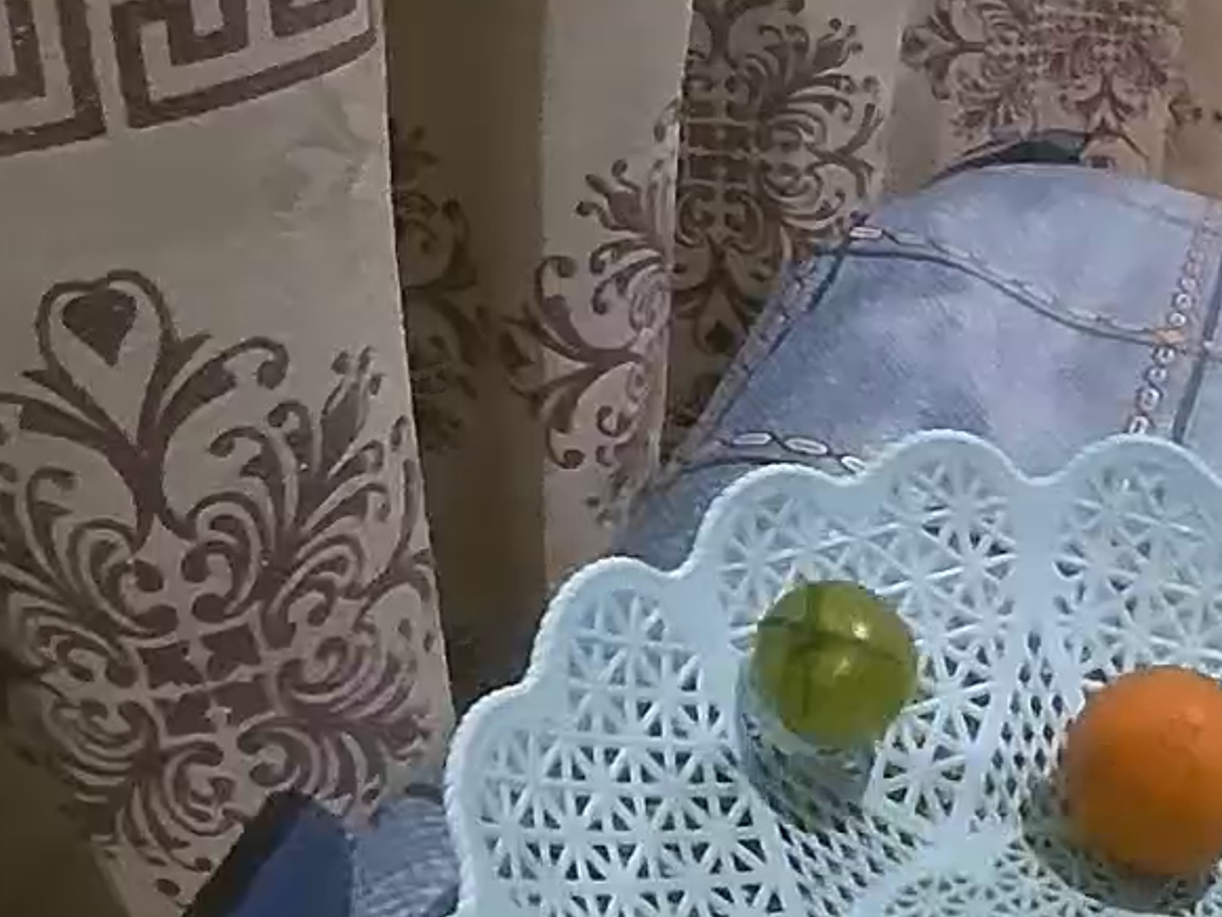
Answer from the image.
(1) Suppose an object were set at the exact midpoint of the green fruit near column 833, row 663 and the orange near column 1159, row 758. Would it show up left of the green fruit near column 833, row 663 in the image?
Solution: No.
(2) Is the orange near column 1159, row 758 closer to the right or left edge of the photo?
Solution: Right.
